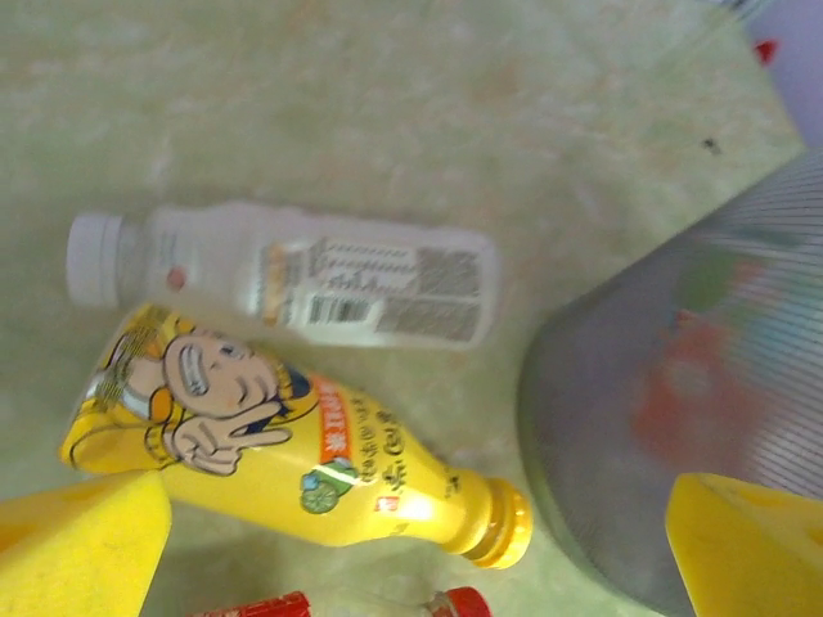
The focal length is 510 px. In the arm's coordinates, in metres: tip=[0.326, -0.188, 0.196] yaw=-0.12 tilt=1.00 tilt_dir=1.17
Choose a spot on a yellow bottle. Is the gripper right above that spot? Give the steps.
Yellow bottle: at (255, 440)
Spot straight below the gripper: (297, 500)
Offset right in the image ~ -0.020 m
Offset up in the image ~ 0.020 m
Image right, in the arm's axes = (cos(yaw), sin(yaw)) = (cos(-0.12), sin(-0.12)) = (0.993, -0.120)
Image up, in the arm's axes = (-sin(yaw), cos(yaw)) = (0.120, 0.993)
Move = offset right * image right + offset up * image up = -0.020 * (0.993, -0.120) + 0.020 * (0.120, 0.993) = (-0.017, 0.022) m
New position = tip + move = (0.326, -0.188) + (-0.017, 0.022) = (0.309, -0.166) m
Length of the move = sqrt((-0.017)**2 + 0.022**2) = 0.028 m
Lined up (within 0.02 m)? 0.028 >= 0.02, so no
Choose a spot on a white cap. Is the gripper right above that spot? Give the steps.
White cap: at (95, 232)
Spot straight below the gripper: (297, 500)
Offset right in the image ~ -0.094 m
Offset up in the image ~ 0.101 m
Image right, in the arm's axes = (cos(yaw), sin(yaw)) = (cos(-0.12), sin(-0.12)) = (0.993, -0.120)
Image up, in the arm's axes = (-sin(yaw), cos(yaw)) = (0.120, 0.993)
Move = offset right * image right + offset up * image up = -0.094 * (0.993, -0.120) + 0.101 * (0.120, 0.993) = (-0.081, 0.112) m
New position = tip + move = (0.326, -0.188) + (-0.081, 0.112) = (0.245, -0.076) m
Length of the move = sqrt((-0.081)**2 + 0.112**2) = 0.138 m
Lined up (within 0.02 m)? 0.138 >= 0.02, so no
